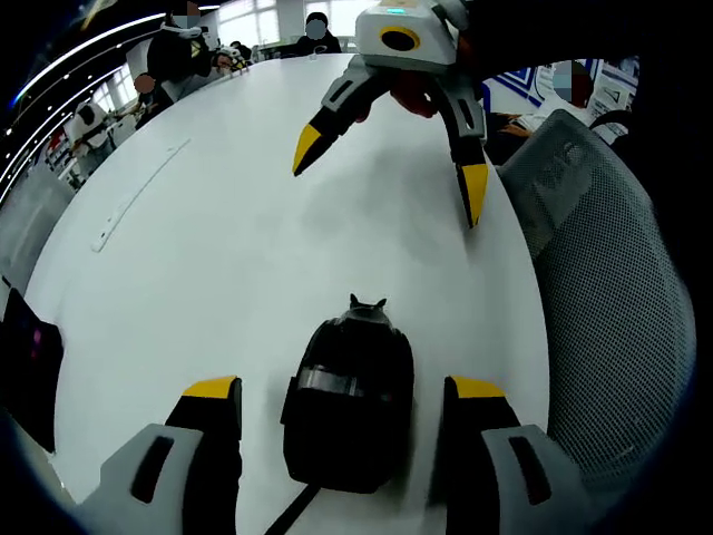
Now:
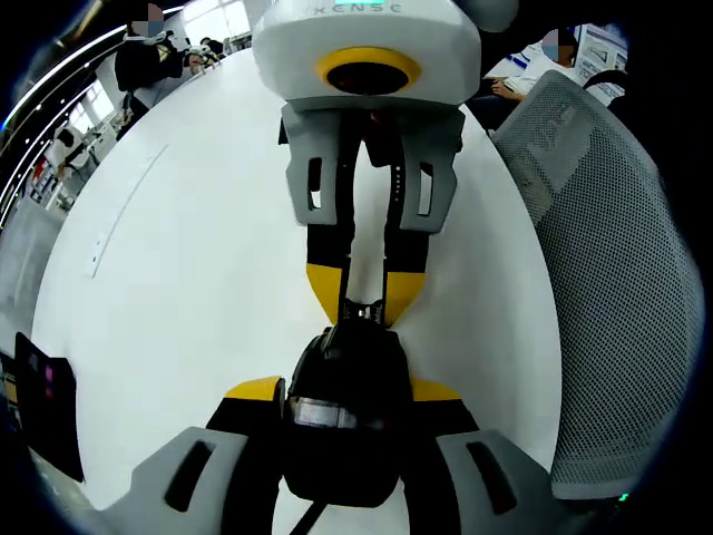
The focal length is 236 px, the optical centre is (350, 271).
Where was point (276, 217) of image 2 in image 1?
[292, 221]
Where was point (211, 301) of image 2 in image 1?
[219, 290]
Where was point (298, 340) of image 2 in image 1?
[301, 335]
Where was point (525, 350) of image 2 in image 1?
[515, 367]
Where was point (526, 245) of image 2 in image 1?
[522, 271]
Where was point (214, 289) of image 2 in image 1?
[224, 279]
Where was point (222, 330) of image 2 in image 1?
[227, 318]
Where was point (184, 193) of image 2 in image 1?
[203, 187]
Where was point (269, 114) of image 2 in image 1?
[292, 125]
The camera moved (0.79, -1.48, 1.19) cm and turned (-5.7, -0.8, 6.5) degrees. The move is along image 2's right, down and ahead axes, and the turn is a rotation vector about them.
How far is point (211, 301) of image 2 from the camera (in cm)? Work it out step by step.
Same point in image 1: (219, 290)
Lens distortion: too large to triangulate
Estimated depth ≈ 17.7 cm
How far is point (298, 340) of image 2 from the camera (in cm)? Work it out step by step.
Same point in image 1: (301, 335)
Lens distortion: small
Without the rotation = (301, 335) rotated by (5.7, 0.8, -6.5) degrees = (312, 315)
Disparity in y = 315 - 340 = -25 px
Pixels from centre = 315 - 271 = 44 px
Depth = (focal length · move down - pixels from centre · move ahead) / disparity = (236 · (-1.48) - 44 · 1.19) / (-25) = (-349.28 - 52.36) / (-25) = -401.64 / (-25) = 16.1 cm
